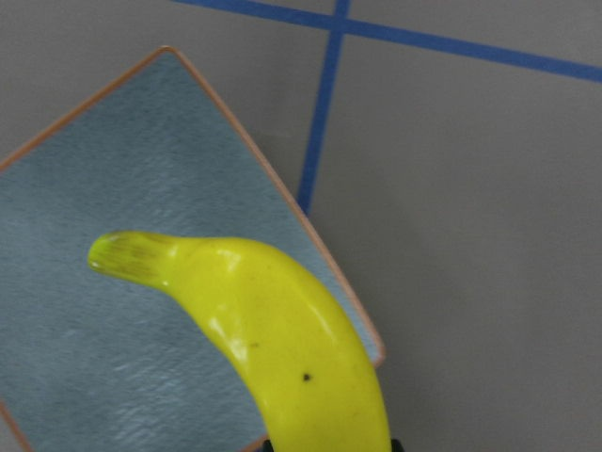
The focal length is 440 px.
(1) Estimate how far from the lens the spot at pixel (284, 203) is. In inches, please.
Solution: 9.6 inches.
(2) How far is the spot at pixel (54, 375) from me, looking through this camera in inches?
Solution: 10.1 inches.
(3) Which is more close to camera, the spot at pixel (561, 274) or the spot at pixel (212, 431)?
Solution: The spot at pixel (212, 431).
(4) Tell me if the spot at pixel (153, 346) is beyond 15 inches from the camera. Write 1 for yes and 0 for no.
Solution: 0
